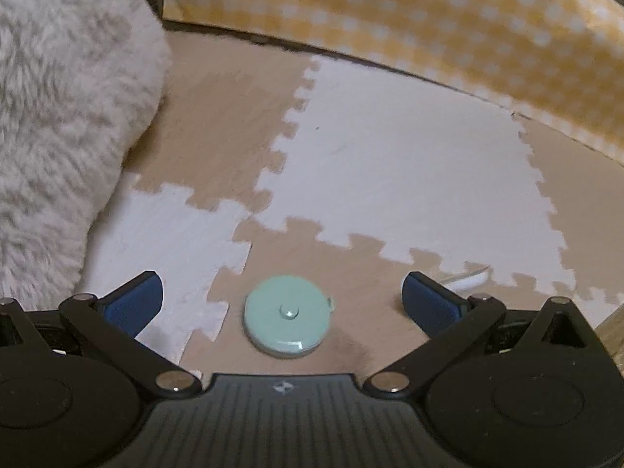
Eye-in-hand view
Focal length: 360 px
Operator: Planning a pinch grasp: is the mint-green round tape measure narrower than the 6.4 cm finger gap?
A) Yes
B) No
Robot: A) Yes
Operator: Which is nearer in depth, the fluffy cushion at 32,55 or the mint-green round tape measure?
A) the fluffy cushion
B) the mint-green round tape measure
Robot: A) the fluffy cushion
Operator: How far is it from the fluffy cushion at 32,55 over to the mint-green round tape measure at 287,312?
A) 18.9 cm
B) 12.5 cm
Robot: A) 18.9 cm
